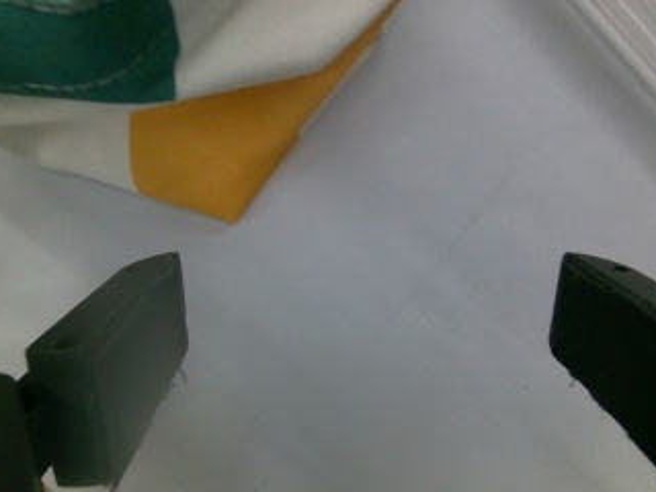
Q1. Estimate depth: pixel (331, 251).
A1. Estimated at 0.17m.

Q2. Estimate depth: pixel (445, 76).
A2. Estimated at 0.17m.

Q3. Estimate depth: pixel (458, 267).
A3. Estimated at 0.17m.

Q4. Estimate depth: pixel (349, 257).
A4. Estimated at 0.17m.

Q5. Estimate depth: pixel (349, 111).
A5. Estimated at 0.17m.

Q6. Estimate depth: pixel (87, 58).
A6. Estimated at 0.09m.

